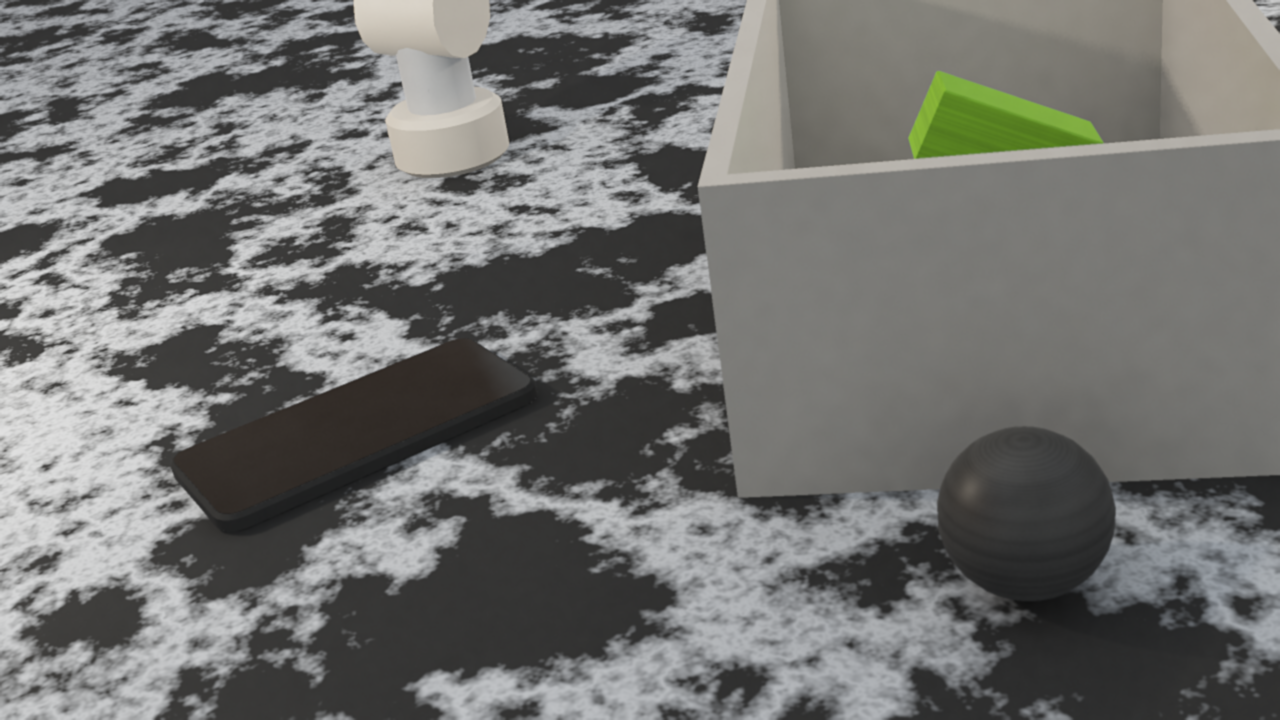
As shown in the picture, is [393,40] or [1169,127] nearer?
[1169,127]

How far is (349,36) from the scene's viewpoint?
121.2 centimetres

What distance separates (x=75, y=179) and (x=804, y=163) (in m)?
0.49

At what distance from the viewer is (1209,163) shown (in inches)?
18.08

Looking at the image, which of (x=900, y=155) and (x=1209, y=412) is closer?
(x=1209, y=412)

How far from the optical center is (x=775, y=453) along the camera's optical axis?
0.53 metres

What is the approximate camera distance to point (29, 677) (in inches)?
19.85

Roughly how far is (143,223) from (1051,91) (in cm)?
51.8

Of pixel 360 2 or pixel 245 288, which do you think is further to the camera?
pixel 360 2

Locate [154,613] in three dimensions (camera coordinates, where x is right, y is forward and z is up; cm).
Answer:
(-17.0, 52.7, -8.9)

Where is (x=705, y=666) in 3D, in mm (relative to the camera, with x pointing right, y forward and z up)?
(20, 461, -94)

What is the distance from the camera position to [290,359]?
694mm

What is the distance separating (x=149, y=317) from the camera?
0.76 m

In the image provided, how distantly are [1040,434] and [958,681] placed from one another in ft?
0.26

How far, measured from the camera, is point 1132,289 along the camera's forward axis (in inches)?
18.99

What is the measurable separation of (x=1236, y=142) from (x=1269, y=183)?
0.02m

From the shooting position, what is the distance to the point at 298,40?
1224 millimetres

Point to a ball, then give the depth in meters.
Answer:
(1026,513), 0.436 meters
